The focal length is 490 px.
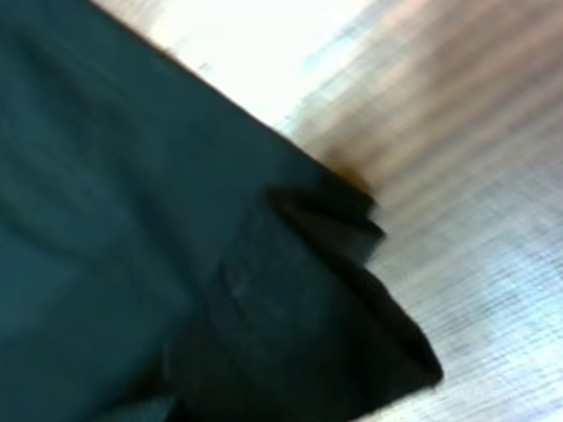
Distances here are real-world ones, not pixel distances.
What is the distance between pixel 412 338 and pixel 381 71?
82mm

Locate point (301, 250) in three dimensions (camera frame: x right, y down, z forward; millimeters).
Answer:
(6, 12, 153)

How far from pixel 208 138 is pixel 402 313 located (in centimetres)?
8.1

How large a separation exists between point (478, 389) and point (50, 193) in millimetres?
154

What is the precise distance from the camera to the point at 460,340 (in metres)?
0.16

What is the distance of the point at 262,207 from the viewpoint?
151 mm

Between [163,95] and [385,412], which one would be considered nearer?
[163,95]

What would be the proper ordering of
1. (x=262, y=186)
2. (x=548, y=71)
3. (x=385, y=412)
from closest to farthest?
1. (x=548, y=71)
2. (x=262, y=186)
3. (x=385, y=412)

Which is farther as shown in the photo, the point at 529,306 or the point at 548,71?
the point at 529,306

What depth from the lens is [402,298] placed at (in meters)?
0.15

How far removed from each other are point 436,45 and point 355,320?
0.08m

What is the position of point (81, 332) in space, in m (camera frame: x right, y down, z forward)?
(-0.076, 0.047, 0.176)

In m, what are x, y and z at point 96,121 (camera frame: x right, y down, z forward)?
(-0.058, -0.028, 0.146)

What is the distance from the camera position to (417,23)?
12.8cm

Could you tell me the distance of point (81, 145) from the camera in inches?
5.85

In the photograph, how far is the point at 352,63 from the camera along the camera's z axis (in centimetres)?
13.3

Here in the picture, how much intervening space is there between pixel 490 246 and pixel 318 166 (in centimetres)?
5.3

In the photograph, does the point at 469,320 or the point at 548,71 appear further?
the point at 469,320

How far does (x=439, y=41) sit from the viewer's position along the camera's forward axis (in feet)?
0.42

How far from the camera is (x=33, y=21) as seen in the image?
139 mm

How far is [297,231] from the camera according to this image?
152mm

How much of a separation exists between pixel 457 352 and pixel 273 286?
0.200 ft

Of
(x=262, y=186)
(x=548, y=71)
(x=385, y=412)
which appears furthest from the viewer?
(x=385, y=412)
